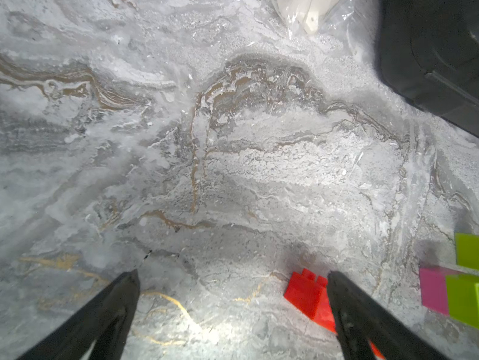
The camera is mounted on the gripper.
Which half of the picture would contain the magenta brick near (431, 275), right or left, after a flip that keeps the top and bottom edges where they are? Return JSON. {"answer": "left"}
As the wrist camera sees it, which direction, left or right, takes the gripper away from contact with the lime brick near (469, 250)? Return JSON. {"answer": "left"}
If someone blew on the lime brick near (469, 250) from the side facing the middle of the photo, which way would it drift in the image, right or left? Return JSON. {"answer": "right"}
Moving the magenta brick near (431, 275) the least distance sideways to touch a side border, which border, left or right, would it touch? Return JSON. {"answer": "right"}
